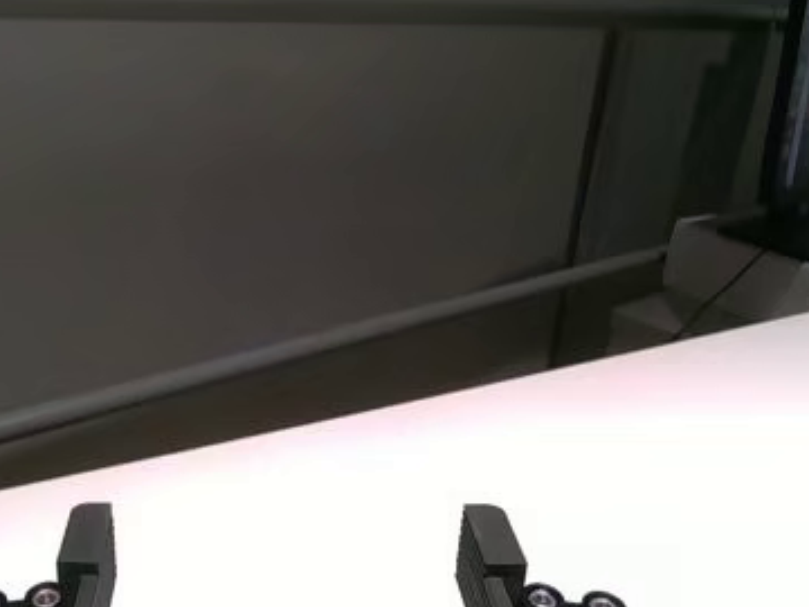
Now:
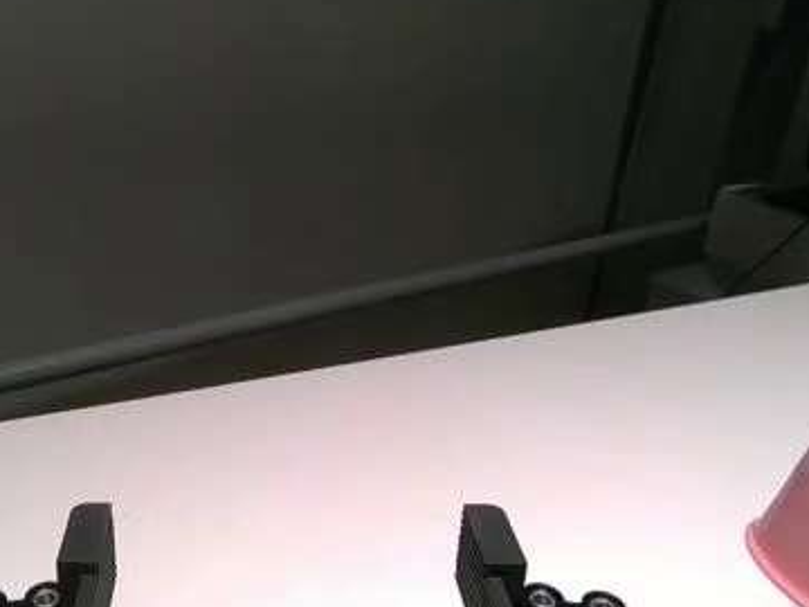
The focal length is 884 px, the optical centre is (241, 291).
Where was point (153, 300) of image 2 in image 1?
[126, 348]
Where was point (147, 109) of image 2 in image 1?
[115, 160]
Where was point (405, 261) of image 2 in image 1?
[374, 301]
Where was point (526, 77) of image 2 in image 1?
[486, 118]
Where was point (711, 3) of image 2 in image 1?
[660, 41]
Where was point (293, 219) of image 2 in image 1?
[262, 263]
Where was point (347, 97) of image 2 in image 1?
[312, 143]
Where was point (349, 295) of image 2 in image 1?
[320, 340]
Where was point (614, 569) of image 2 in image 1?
out of view
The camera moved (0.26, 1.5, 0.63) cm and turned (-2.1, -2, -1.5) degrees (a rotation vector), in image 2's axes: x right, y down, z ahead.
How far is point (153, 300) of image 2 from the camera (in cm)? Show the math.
Same point in image 1: (126, 348)
Lens distortion: small
Without the rotation = (126, 348) rotated by (2.1, 2, 1.5) degrees = (156, 313)
Disparity in y = 313 - 300 = 13 px
Pixels from centre = 313 - 291 = 22 px
Depth = (focal length * move down - pixels from centre * move ahead) / disparity = (884 * 1.5 - 22 * 0.63) / 13 = (1326 - 13.86) / 13 = 1312.14 / 13 = 100.9 cm
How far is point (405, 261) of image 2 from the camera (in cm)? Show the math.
Same point in image 1: (374, 301)
Lens distortion: small
Without the rotation = (374, 301) rotated by (2.1, 2, 1.5) degrees = (406, 272)
Disparity in y = 272 - 261 = 11 px
Pixels from centre = 272 - 291 = -19 px
Depth = (focal length * move down - pixels from centre * move ahead) / disparity = (884 * 1.5 - (-19) * 0.63) / 11 = (1326 - (-11.97)) / 11 = 1337.97 / 11 = 121.6 cm
